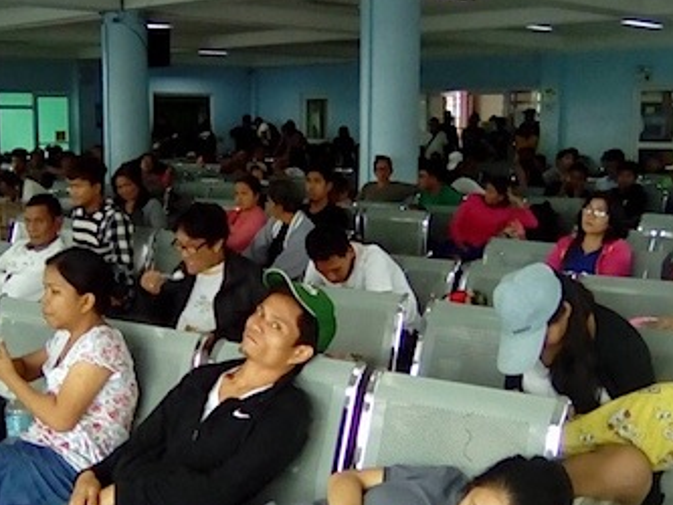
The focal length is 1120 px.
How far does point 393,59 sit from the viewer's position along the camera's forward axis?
978 centimetres

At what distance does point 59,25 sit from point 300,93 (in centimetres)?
877

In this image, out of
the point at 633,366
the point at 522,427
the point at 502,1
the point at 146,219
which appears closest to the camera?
the point at 522,427

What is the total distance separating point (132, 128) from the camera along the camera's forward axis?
41.3 ft

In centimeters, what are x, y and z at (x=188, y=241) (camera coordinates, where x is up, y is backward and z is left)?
(4, -409, 54)

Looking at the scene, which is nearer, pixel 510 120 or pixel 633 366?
pixel 633 366

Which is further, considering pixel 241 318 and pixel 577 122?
pixel 577 122

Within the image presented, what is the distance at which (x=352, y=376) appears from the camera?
265 centimetres

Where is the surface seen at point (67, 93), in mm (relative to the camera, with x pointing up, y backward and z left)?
(3095, -21609, 5239)

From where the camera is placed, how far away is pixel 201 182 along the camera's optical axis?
32.5ft

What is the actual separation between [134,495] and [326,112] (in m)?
20.4

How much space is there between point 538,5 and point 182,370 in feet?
35.4

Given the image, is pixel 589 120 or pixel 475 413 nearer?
pixel 475 413

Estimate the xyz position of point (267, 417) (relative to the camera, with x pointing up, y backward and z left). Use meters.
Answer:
(-0.38, -2.56, 0.16)

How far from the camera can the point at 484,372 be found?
11.1 feet

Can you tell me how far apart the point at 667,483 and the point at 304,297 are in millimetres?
1005

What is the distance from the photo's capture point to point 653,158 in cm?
1724

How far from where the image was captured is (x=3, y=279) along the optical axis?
4911 mm

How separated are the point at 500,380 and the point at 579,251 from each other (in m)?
1.77

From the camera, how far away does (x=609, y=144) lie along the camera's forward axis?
60.2 feet

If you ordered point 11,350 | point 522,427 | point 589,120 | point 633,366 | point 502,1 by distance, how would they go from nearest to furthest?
point 522,427
point 633,366
point 11,350
point 502,1
point 589,120

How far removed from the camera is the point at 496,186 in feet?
22.8

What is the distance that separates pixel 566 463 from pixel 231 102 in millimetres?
21805
